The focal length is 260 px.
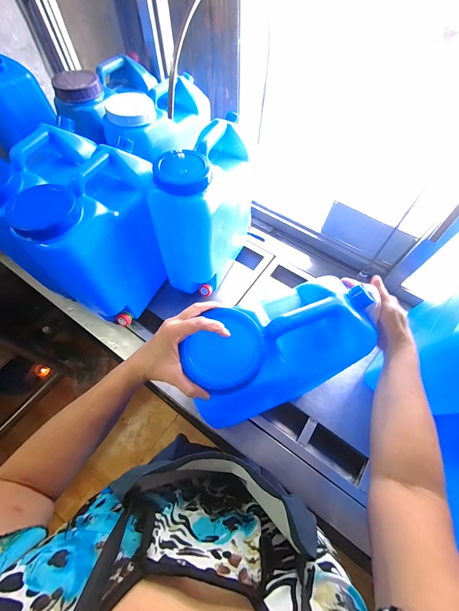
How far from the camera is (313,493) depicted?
68.2 cm

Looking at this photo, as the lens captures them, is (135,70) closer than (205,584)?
No

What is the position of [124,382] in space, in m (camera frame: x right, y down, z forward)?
(-0.142, 0.104, 0.354)

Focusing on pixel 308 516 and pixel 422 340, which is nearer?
pixel 308 516

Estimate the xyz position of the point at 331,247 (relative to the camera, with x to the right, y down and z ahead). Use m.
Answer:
(0.393, -0.222, 1.015)

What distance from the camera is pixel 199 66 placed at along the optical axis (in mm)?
1165

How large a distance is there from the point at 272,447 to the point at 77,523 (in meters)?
0.619

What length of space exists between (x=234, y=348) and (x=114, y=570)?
23.7cm

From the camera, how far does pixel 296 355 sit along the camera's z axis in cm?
45.2

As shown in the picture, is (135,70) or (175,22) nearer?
(135,70)

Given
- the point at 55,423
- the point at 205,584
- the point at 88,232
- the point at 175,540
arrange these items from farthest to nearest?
the point at 88,232 → the point at 55,423 → the point at 175,540 → the point at 205,584

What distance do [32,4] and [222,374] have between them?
5.098ft

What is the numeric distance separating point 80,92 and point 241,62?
71.8 centimetres

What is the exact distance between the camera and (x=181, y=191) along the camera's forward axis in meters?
0.533

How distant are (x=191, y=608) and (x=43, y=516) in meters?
0.208

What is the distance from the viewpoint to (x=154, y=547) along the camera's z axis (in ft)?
0.667

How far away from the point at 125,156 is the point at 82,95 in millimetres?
327

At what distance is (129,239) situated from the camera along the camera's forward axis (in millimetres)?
615

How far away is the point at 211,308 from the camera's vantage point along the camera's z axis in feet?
1.272

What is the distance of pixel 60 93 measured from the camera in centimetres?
74.3

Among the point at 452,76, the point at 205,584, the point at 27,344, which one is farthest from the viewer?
the point at 27,344

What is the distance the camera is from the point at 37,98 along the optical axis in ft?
2.912

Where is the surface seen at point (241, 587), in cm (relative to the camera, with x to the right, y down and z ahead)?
(0.9, 20.4, 19.0)
